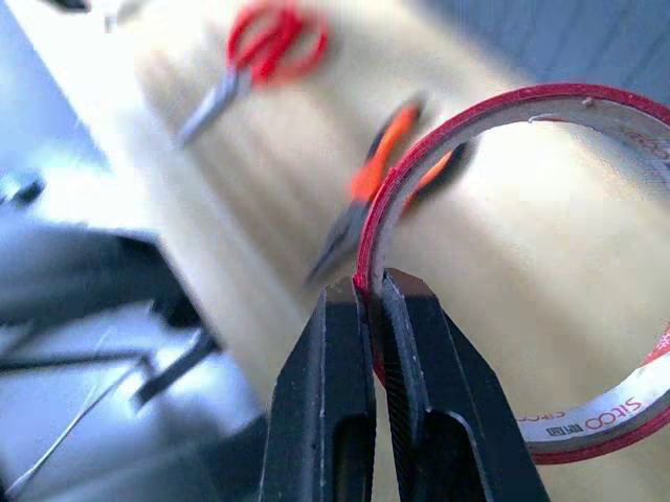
Of the spot at x=265, y=116 and the spot at x=402, y=192, the one farther from the camera is the spot at x=265, y=116.
From the lens, the spot at x=199, y=151 is about 32.4 centimetres away.
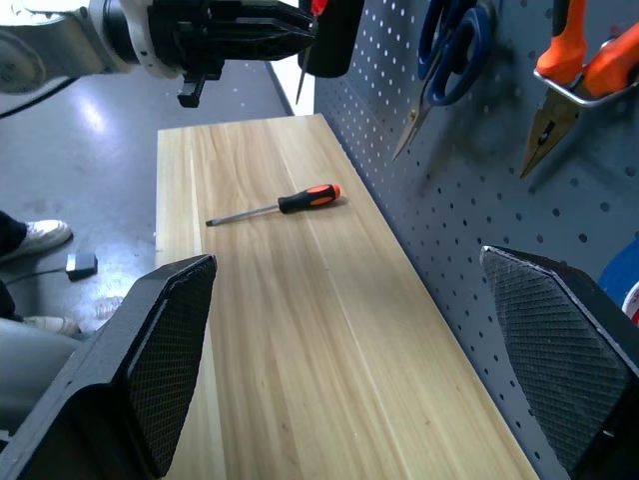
Of the spot at x=416, y=160 and the screwdriver located at x=275, y=206, the one farther from the camera is the screwdriver located at x=275, y=206.
From the lens, the spot at x=40, y=248 is about 133.1 centimetres away.
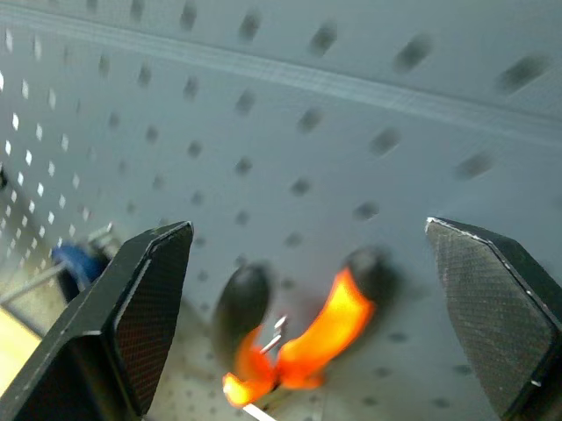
Of the spot at x=285, y=246 and the spot at x=179, y=275, the one farther from the camera is the spot at x=285, y=246.
From the lens, the spot at x=153, y=338 is about 7.1 centimetres away.
